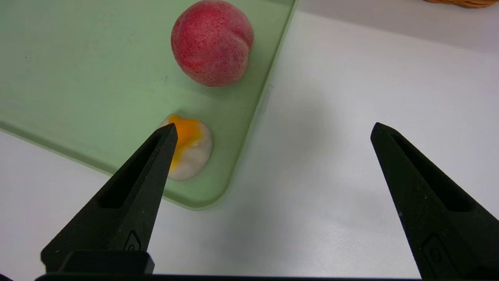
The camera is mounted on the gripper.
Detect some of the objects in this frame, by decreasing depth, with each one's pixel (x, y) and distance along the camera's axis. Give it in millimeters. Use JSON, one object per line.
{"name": "green tray", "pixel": [86, 82], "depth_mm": 283}
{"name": "white and orange dough", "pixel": [194, 148], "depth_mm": 224}
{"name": "red peach", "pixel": [212, 41], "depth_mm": 194}

